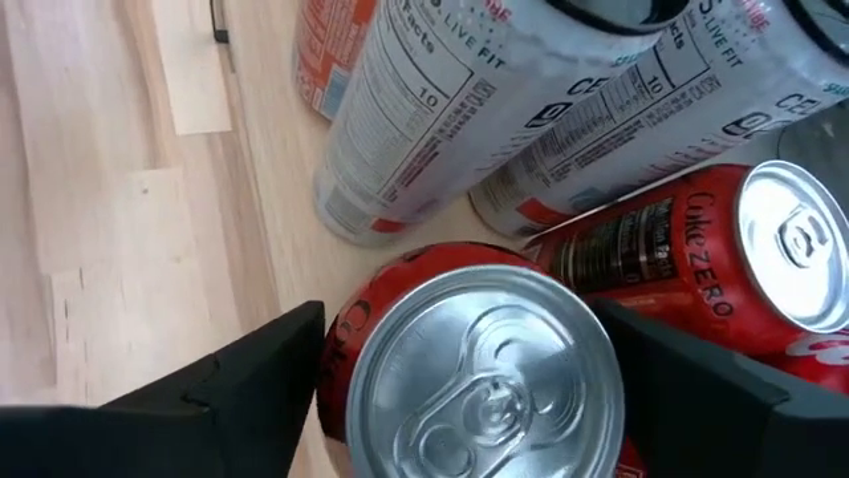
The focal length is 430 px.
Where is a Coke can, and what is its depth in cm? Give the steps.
Location: (470, 380)
Edges: (323, 360), (616, 360)
Apparent size = 616 - 323 = 293 px
Physical size ~ 5.9 cm
Depth = focal length * physical size / apparent size = 430 * 5.9 / 293 = 8.7 cm
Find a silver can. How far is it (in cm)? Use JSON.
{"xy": [744, 71], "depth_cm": 10.8}
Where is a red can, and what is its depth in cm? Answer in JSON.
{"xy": [815, 359], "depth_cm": 13.7}
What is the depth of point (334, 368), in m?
0.09
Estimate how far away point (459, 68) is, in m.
0.09
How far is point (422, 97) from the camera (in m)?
0.10
